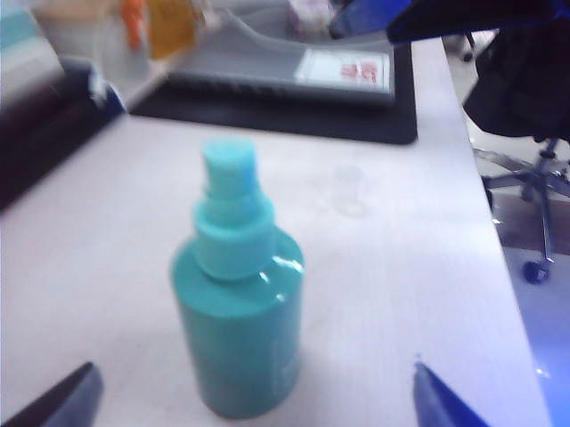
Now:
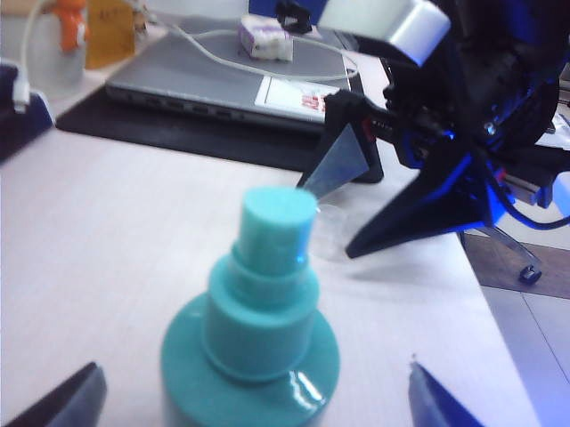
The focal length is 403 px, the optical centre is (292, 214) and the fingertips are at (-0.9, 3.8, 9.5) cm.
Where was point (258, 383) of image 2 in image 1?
[235, 282]
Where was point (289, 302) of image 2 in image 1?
[245, 220]
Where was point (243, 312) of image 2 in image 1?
[212, 229]
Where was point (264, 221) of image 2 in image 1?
[214, 162]
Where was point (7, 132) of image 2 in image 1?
[86, 118]
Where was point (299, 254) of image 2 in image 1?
[246, 185]
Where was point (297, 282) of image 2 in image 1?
[247, 204]
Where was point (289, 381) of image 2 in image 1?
[259, 282]
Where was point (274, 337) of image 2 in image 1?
[237, 246]
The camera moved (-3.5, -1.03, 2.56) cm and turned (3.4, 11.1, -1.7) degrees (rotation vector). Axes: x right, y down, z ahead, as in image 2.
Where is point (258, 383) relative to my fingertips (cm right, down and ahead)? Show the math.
Match in image 1: (235, 282)
Lens distortion: small
With the camera's turn undone = (235, 282) rotated by (-3.4, -11.1, 1.7) degrees = (148, 308)
Disparity in x = 148 - 258 = -110 px
Pixels from centre = 148 - 292 = -144 px
Depth = (focal length * move right - pixels from centre * move ahead) / disparity = (403 * (-3.5) - (-144) * 2.56) / (-110) = (-1410.5 - (-368.64)) / (-110) = -1041.86 / (-110) = 9.5 cm
Right of the camera = (x - centre x) * depth / focal length = (258 - 292) * 9.5 / 403 = -0.8 cm
Down from the camera = (y - centre y) * depth / focal length = (383 - 214) * 9.5 / 403 = 4.0 cm
From the fingertips = (right, down, depth) - fingertips = (-0.8, 4.0, 9.5) - (-0.9, 3.8, 9.5) = (0.1, 0.2, 0.0) cm
If I closed now, would that point be between the fingertips? yes
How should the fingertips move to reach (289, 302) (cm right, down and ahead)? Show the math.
Match in image 1: (245, 220)
Lens distortion: small
With the camera's turn undone = (245, 220) rotated by (-3.4, -11.1, 1.7) degrees = (162, 242)
Disparity in x = 162 - 289 = -127 px
Pixels from centre = 162 - 292 = -130 px
Depth = (focal length * move right - pixels from centre * move ahead) / disparity = (403 * (-3.5) - (-130) * 2.56) / (-127) = (-1410.5 - (-332.8)) / (-127) = -1077.7 / (-127) = 8.5 cm
Right of the camera = (x - centre x) * depth / focal length = (289 - 292) * 8.5 / 403 = -0.1 cm
Down from the camera = (y - centre y) * depth / focal length = (302 - 214) * 8.5 / 403 = 1.9 cm
From the fingertips = (right, down, depth) - fingertips = (-0.1, 1.9, 8.5) - (-0.9, 3.8, 9.5) = (0.8, -1.9, -1.0) cm
If I closed now, would that point be between the fingertips? no
